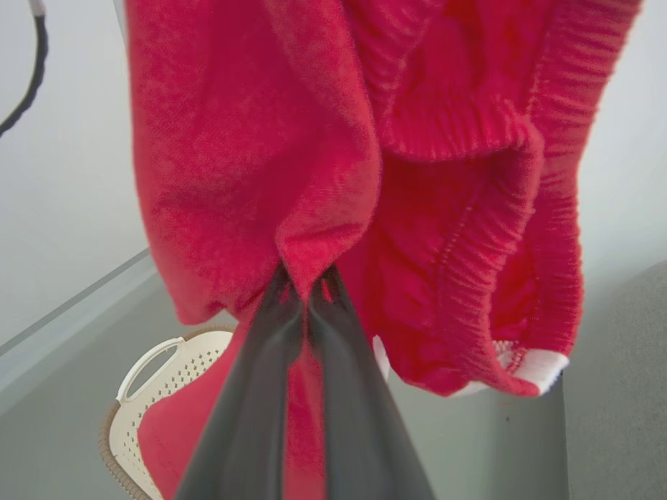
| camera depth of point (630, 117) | 42 centimeters |
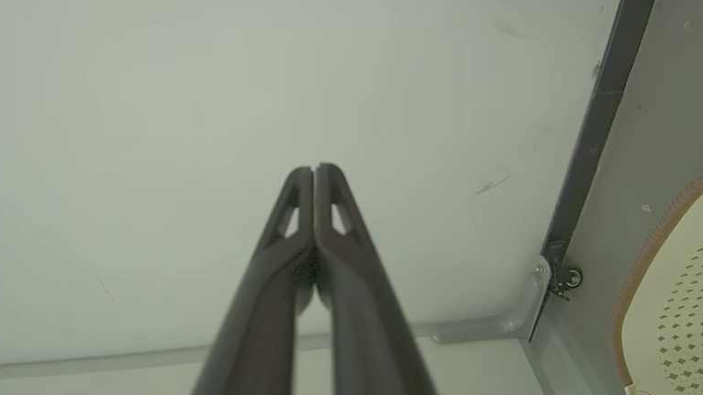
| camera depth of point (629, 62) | 63 centimeters |
